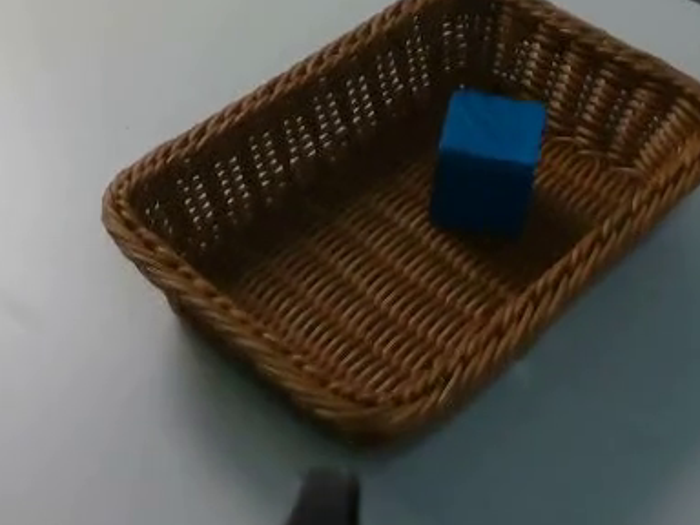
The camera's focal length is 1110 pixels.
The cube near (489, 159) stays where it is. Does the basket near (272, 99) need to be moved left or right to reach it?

right

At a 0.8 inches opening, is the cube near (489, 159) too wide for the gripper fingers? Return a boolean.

true

